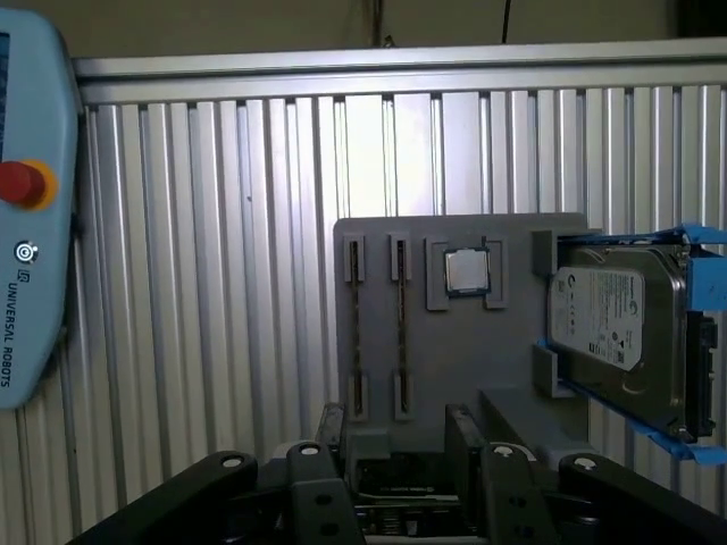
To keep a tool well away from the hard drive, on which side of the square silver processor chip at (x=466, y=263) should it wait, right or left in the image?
left
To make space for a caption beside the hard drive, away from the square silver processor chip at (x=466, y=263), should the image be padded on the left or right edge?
right
